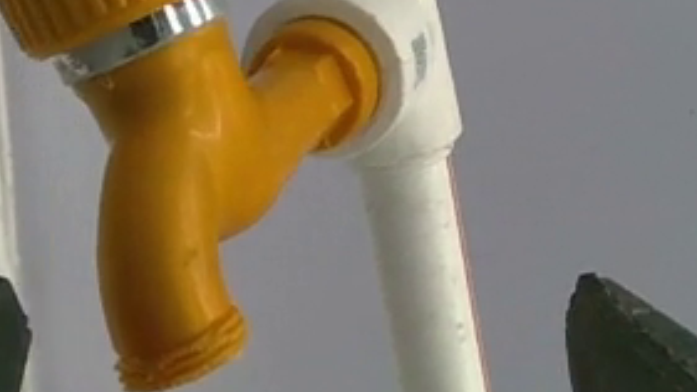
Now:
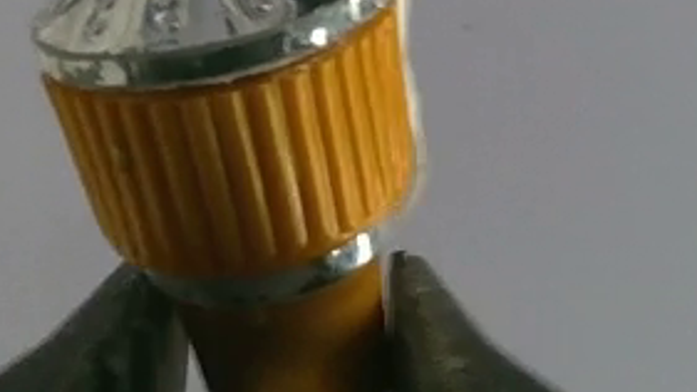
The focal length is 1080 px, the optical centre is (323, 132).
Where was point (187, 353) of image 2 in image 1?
on the gripper
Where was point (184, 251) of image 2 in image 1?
moved
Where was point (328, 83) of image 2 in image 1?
out of view
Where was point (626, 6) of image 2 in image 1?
out of view
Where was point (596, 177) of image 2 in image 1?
out of view
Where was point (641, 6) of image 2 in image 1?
out of view
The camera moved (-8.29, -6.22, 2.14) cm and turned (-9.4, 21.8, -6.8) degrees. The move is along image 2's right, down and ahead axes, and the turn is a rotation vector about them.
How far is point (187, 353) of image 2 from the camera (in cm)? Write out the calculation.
Same point in image 1: it moves with the camera, so can't triangulate
Depth by eye ≈ 12.2 cm
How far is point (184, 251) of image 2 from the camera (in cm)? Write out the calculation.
Same point in image 1: it moved, so can't triangulate
Depth by eye ≈ 11.2 cm
